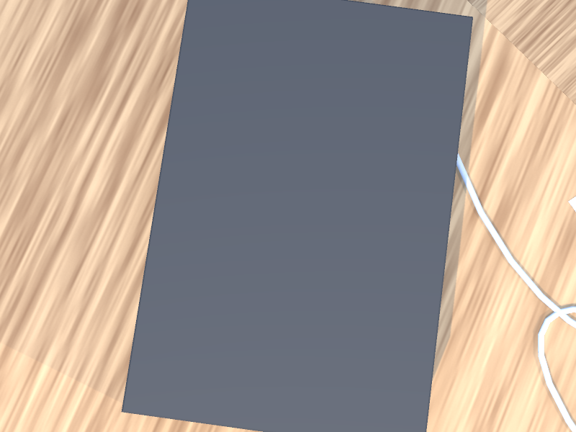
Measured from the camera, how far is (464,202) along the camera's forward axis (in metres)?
0.607

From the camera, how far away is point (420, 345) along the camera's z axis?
516 millimetres

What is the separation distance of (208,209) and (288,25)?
9.8cm

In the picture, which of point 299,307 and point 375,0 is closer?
point 299,307

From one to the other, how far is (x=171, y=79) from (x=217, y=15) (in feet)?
0.273

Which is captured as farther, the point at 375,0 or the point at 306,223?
the point at 375,0

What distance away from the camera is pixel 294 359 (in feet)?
1.686

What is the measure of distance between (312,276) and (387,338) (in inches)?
1.77

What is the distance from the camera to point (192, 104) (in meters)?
0.535

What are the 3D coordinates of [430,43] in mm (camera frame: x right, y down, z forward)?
(69, -83, 541)

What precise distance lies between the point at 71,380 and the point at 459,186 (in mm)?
232

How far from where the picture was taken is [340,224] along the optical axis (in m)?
0.525

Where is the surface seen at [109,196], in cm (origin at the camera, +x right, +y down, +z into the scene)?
(-9.7, -1.1, 60.5)

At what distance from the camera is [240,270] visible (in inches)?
20.51

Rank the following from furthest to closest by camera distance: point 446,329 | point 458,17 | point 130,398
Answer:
point 446,329
point 458,17
point 130,398

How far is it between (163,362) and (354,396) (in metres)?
0.089

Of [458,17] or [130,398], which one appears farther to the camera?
[458,17]

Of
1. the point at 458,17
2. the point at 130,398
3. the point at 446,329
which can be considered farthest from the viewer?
the point at 446,329

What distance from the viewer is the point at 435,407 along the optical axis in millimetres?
587

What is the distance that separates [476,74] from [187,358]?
234 millimetres

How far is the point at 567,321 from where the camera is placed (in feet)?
1.945

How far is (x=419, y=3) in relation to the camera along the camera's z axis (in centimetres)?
62.7

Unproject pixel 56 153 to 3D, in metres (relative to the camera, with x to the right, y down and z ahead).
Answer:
(-0.126, -0.034, 0.609)
